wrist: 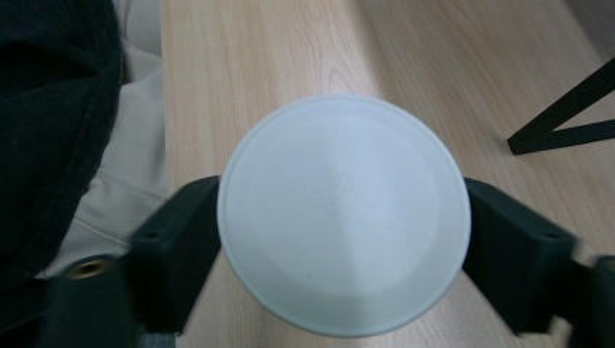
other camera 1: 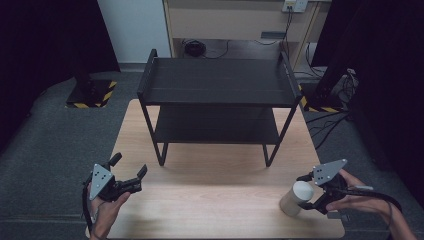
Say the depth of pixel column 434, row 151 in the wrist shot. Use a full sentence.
From the look of it, pixel column 434, row 151 in the wrist shot is 84 mm from the camera.
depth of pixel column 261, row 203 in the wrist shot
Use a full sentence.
Pixel column 261, row 203 in the wrist shot lies at roughly 80 mm from the camera.
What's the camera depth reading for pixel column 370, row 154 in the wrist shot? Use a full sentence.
In camera coordinates, pixel column 370, row 154 in the wrist shot has a depth of 84 mm.
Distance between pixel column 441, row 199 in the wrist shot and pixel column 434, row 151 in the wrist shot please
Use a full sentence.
The segment joining pixel column 441, row 199 in the wrist shot and pixel column 434, row 151 in the wrist shot has a length of 13 mm.
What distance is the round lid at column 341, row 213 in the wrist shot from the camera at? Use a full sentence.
Seen from the camera, the round lid at column 341, row 213 in the wrist shot lies at a depth of 79 mm.
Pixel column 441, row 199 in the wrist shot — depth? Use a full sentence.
The distance from the camera to pixel column 441, row 199 in the wrist shot is 80 mm.
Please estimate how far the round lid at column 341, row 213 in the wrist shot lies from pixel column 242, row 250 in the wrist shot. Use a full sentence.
The Euclidean distance from the round lid at column 341, row 213 in the wrist shot to pixel column 242, row 250 in the wrist shot measures 26 mm.
